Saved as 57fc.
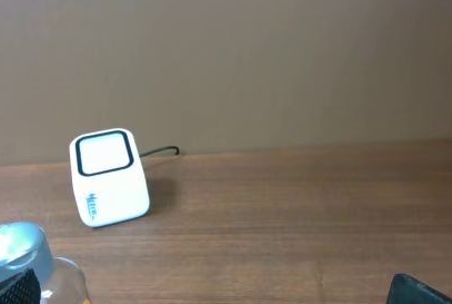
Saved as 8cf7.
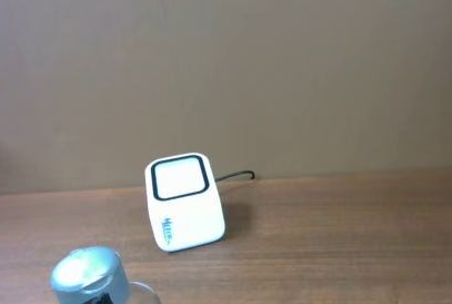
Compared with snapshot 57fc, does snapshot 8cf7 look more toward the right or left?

left

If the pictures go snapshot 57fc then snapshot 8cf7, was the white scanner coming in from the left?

yes

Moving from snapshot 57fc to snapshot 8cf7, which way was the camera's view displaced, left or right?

left

